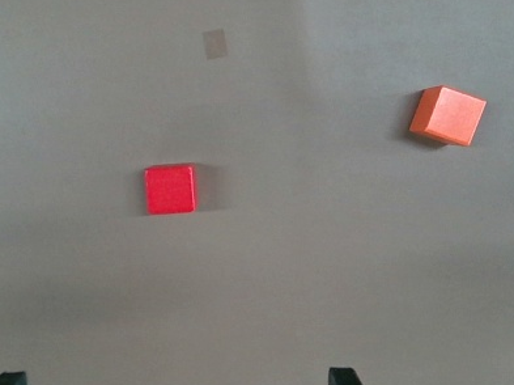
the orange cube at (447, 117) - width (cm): 6.5
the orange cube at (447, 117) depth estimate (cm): 51.5
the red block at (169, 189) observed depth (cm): 52.8
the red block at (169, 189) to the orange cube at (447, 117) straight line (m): 0.295
